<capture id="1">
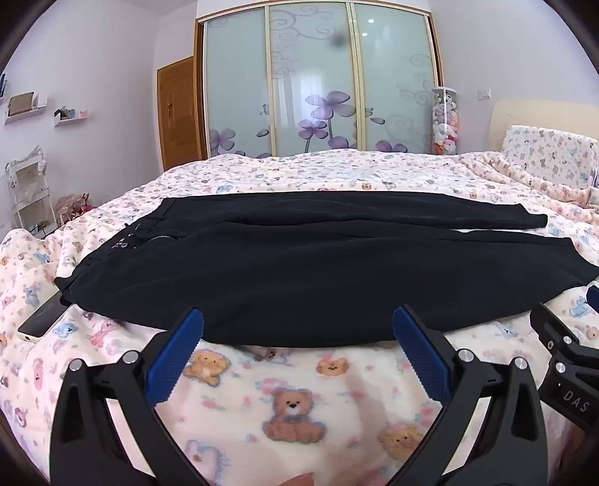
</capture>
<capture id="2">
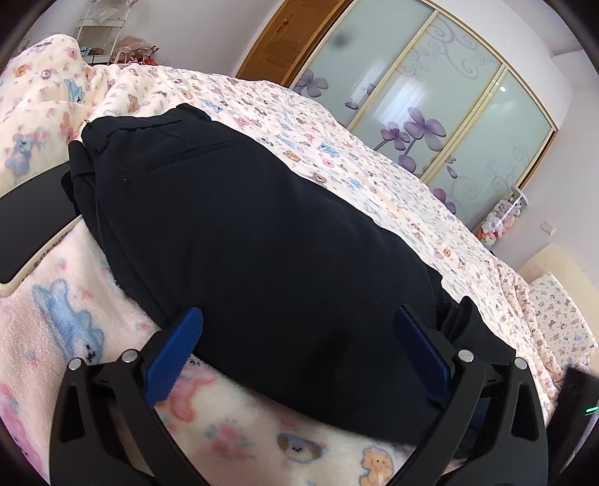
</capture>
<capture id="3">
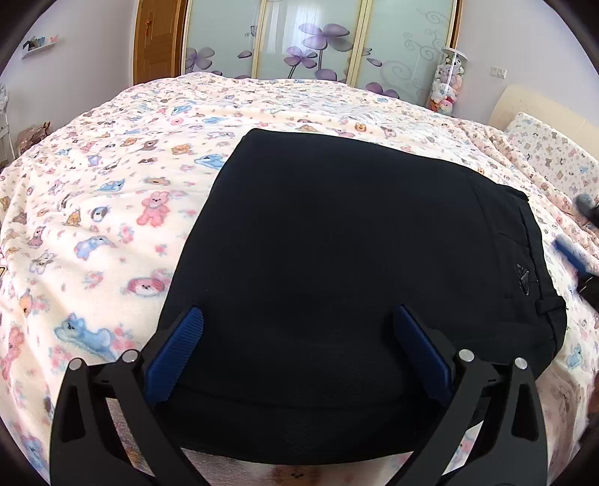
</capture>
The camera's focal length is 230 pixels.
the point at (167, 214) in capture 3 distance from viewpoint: 163 millimeters
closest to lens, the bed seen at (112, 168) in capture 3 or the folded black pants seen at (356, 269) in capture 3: The folded black pants
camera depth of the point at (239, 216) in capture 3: 134 millimeters
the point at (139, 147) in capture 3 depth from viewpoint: 271 millimeters
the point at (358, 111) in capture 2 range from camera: 1894 millimeters
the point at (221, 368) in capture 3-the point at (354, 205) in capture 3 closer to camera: The point at (221, 368) in capture 3
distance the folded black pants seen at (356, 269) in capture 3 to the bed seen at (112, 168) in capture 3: 340 millimeters
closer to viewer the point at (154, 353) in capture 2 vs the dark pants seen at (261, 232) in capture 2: The point at (154, 353) in capture 2
